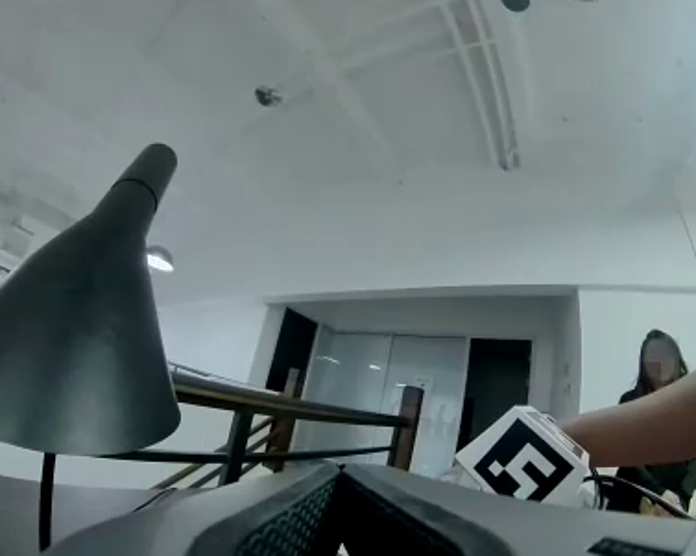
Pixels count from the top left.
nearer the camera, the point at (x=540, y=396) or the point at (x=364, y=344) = The point at (x=540, y=396)
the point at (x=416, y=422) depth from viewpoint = 2.06 m
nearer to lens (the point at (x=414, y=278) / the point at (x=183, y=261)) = The point at (x=414, y=278)
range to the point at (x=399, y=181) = 3.25 m
